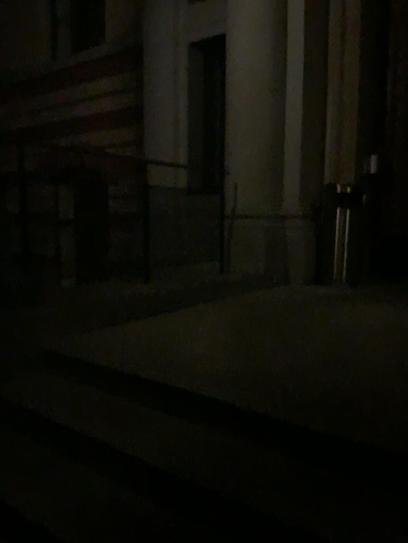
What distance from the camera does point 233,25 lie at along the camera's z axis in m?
4.53

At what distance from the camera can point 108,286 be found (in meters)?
3.24

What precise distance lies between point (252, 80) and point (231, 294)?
7.38ft

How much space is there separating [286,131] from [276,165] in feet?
1.18

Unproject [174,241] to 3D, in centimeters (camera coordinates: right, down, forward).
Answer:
(-26, -21, 411)

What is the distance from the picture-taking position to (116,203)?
3.51m

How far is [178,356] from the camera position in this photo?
229cm

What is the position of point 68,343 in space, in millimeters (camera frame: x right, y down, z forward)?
(-750, 434, 2545)

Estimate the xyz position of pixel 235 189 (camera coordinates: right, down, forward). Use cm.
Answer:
(34, -79, 472)

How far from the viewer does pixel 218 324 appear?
117 inches

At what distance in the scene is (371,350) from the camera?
2.43 meters

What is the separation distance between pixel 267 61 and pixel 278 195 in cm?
135

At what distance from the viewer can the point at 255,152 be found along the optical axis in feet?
15.5

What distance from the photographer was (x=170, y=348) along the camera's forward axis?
2.46 meters

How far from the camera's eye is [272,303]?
3643 millimetres
